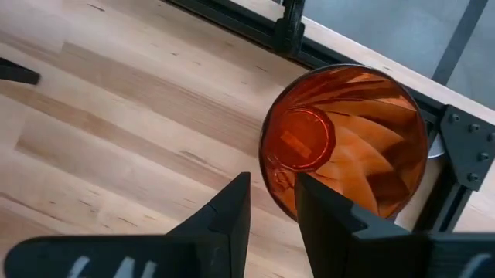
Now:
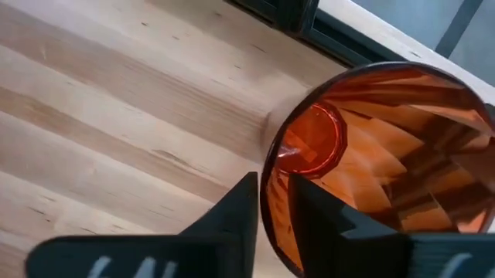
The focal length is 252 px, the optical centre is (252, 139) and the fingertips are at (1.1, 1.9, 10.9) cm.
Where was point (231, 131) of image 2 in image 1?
[240, 134]
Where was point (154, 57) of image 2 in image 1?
[181, 78]
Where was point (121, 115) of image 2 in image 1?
[154, 123]
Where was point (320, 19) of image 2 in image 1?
[307, 45]
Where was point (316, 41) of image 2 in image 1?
[304, 60]
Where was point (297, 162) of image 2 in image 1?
[295, 158]
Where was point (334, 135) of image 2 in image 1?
[325, 135]
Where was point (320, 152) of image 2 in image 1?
[314, 149]
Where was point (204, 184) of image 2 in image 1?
[219, 179]
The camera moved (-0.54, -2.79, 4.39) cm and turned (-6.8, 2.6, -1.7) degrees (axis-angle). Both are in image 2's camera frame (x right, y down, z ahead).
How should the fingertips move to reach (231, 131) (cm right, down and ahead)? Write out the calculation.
Match in image 1: (240, 134)
Lens distortion: small
Without the rotation = (240, 134) rotated by (6.8, -2.6, 1.7) degrees = (229, 103)
Disparity in y = 103 − 131 = -28 px
Pixels from centre = 103 − 139 = -36 px
Depth = (focal length × move down − pixels from centre × move ahead) ÷ disparity = (252 × (-2.79) − (-36) × 4.39) ÷ (-28) = (-703.08 − (-158.04)) ÷ (-28) = -545.04 ÷ (-28) = 19.5 cm
Right of the camera = (x − centre x) × depth ÷ focal length = (231 − 252) × 19.5 ÷ 252 = -1.6 cm
Down from the camera = (y − centre y) × depth ÷ focal length = (131 − 139) × 19.5 ÷ 252 = -0.6 cm
Offset = (right, down, depth) − fingertips = (-1.6, -0.6, 19.5) − (1.1, 1.9, 10.9) = (-2.7, -2.5, 8.6) cm
Between the fingers? no
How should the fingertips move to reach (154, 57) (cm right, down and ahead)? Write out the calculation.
Match in image 1: (181, 78)
Lens distortion: small
Without the rotation = (181, 78) rotated by (6.8, -2.6, 1.7) degrees = (168, 42)
Disparity in y = 42 − 57 = -15 px
Pixels from centre = 42 − 139 = -97 px
Depth = (focal length × move down − pixels from centre × move ahead) ÷ disparity = (252 × (-2.79) − (-97) × 4.39) ÷ (-15) = (-703.08 − (-425.83)) ÷ (-15) = -277.25 ÷ (-15) = 18.5 cm
Right of the camera = (x − centre x) × depth ÷ focal length = (154 − 252) × 18.5 ÷ 252 = -7.2 cm
Down from the camera = (y − centre y) × depth ÷ focal length = (57 − 139) × 18.5 ÷ 252 = -6.0 cm
Offset = (right, down, depth) − fingertips = (-7.2, -6.0, 18.5) − (1.1, 1.9, 10.9) = (-8.3, -7.9, 7.6) cm
Between the fingers? no
